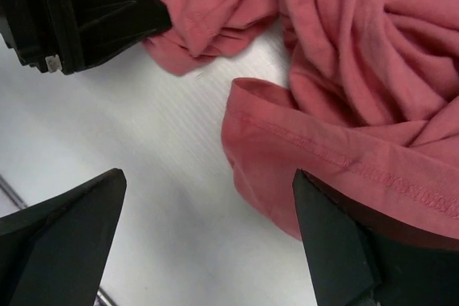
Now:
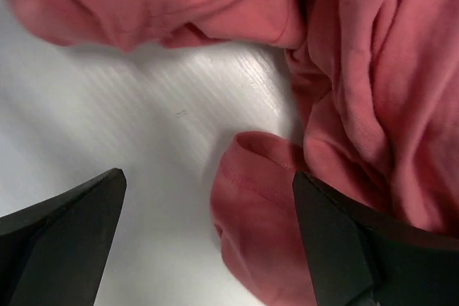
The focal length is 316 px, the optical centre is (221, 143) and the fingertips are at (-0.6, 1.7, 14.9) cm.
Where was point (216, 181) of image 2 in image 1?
[224, 120]
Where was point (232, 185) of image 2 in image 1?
[235, 122]
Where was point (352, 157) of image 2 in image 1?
[323, 82]
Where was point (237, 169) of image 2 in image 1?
[239, 108]
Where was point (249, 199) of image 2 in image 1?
[249, 132]
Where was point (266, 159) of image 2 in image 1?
[260, 98]
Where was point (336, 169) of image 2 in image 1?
[318, 98]
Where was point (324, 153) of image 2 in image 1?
[304, 84]
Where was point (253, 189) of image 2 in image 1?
[252, 122]
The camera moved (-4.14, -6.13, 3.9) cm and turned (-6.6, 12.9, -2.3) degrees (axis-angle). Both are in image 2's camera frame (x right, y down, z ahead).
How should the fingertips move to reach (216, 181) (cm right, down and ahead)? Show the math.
In image 1: (224, 120)
Lens distortion: small
With the camera's turn undone = (224, 120) rotated by (6.6, -12.9, 2.3) degrees = (153, 80)
Parallax in y = 80 - 181 = -101 px
Pixels from centre = 80 - 143 = -63 px
Depth = (focal length * move down - pixels from centre * move ahead) / parallax = (316 * (-6.13) - (-63) * 3.9) / (-101) = (-1937.08 - (-245.7)) / (-101) = -1691.38 / (-101) = 16.7 cm
Right of the camera = (x - centre x) * depth / focal length = (216 - 221) * 16.7 / 316 = -0.3 cm
Down from the camera = (y - centre y) * depth / focal length = (181 - 143) * 16.7 / 316 = 2.0 cm
Offset = (right, down, depth) - fingertips = (-0.3, 2.0, 16.7) - (-0.6, 1.7, 14.9) = (0.3, 0.3, 1.8) cm
Is that point where the fingertips would close? maybe
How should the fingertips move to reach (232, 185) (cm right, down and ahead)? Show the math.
In image 1: (235, 122)
Lens distortion: small
With the camera's turn undone = (235, 122) rotated by (6.6, -12.9, 2.3) degrees = (164, 83)
Parallax in y = 83 - 185 = -102 px
Pixels from centre = 83 - 143 = -60 px
Depth = (focal length * move down - pixels from centre * move ahead) / parallax = (316 * (-6.13) - (-60) * 3.9) / (-102) = (-1937.08 - (-234)) / (-102) = -1703.08 / (-102) = 16.7 cm
Right of the camera = (x - centre x) * depth / focal length = (232 - 221) * 16.7 / 316 = 0.6 cm
Down from the camera = (y - centre y) * depth / focal length = (185 - 143) * 16.7 / 316 = 2.2 cm
Offset = (right, down, depth) - fingertips = (0.6, 2.2, 16.7) - (-0.6, 1.7, 14.9) = (1.2, 0.5, 1.8) cm
Is that point where the fingertips would close? no
